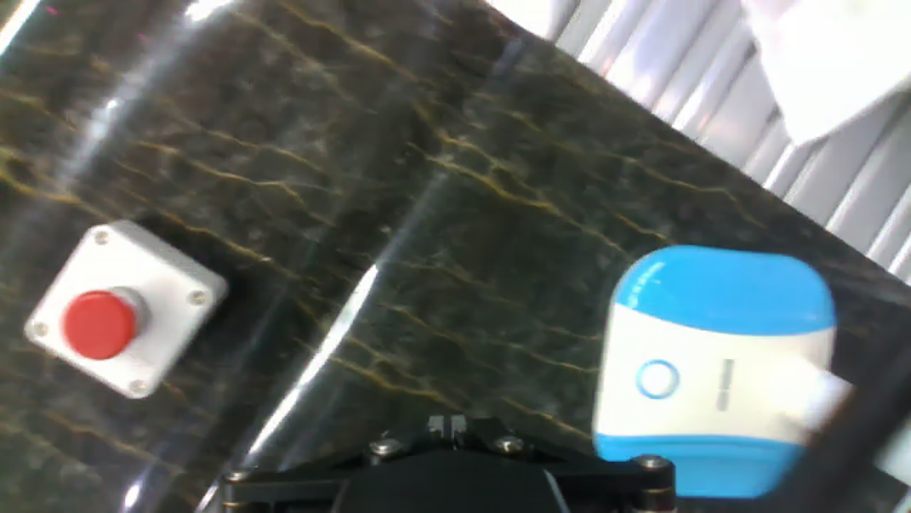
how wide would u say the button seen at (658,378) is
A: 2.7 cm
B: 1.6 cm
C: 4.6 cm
A
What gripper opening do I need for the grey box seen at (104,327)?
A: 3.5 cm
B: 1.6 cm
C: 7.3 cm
C
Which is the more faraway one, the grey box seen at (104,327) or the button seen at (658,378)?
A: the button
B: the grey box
A
